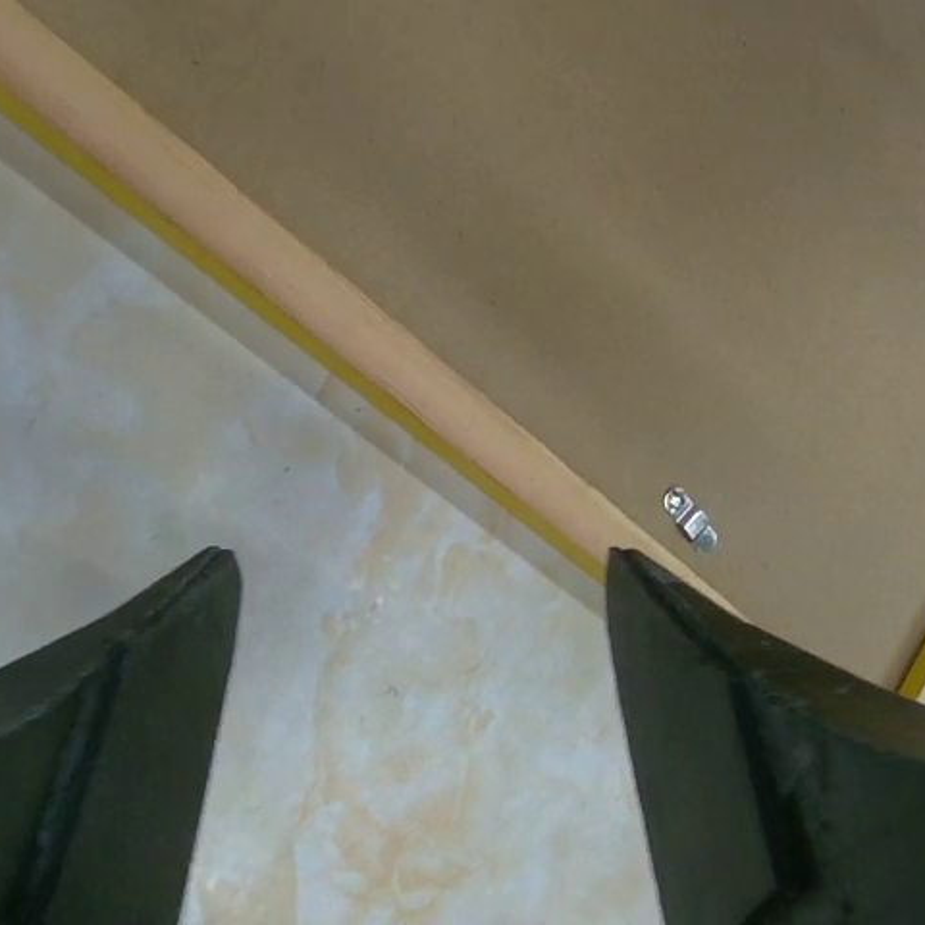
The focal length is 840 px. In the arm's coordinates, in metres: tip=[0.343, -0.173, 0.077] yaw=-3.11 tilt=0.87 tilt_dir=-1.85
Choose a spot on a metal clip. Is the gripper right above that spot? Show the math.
Metal clip: at (681, 509)
Spot straight below the gripper: (335, 528)
Error right in the picture: about 0.100 m
Error up in the picture: about 0.002 m
Picture right, in the arm's axes = (cos(yaw), sin(yaw)) = (cos(-3.11), sin(-3.11)) = (-1.000, -0.032)
Picture up, in the arm's axes = (-sin(yaw), cos(yaw)) = (0.032, -1.000)
Move = error right * picture right + error up * picture up = 0.100 * (-1.000, -0.032) + 0.002 * (0.032, -1.000) = (-0.100, -0.005) m
Target = tip + move = (0.343, -0.173) + (-0.100, -0.005) = (0.243, -0.178) m
Length of the move = sqrt((-0.100)^2 + (-0.005)^2) = 0.100 m
Lined up (within 0.02 m)? 0.100 >= 0.02, so no
